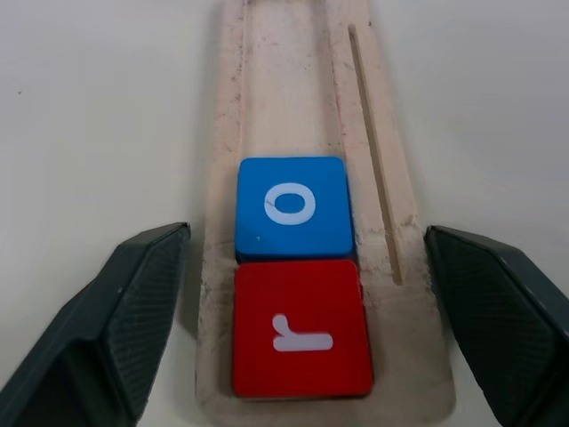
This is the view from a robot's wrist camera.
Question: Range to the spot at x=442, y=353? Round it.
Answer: approx. 0.08m

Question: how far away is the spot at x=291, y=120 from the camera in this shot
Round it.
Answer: approx. 0.12m

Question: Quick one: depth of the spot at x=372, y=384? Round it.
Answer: approx. 0.08m

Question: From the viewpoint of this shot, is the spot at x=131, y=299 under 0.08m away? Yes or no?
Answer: yes

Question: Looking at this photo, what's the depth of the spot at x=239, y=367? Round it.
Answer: approx. 0.08m

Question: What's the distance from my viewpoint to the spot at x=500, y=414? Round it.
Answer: approx. 0.07m

